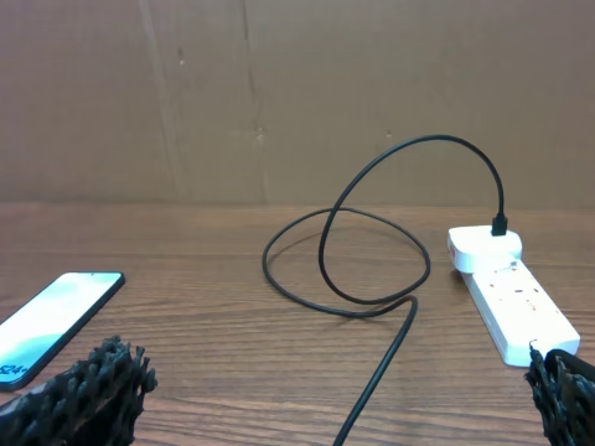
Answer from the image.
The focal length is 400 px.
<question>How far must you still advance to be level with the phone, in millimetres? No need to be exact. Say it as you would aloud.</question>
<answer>one hundred ninety-eight millimetres</answer>
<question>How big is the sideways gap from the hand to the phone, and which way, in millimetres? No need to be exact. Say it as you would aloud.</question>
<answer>left: two hundred ninety millimetres</answer>
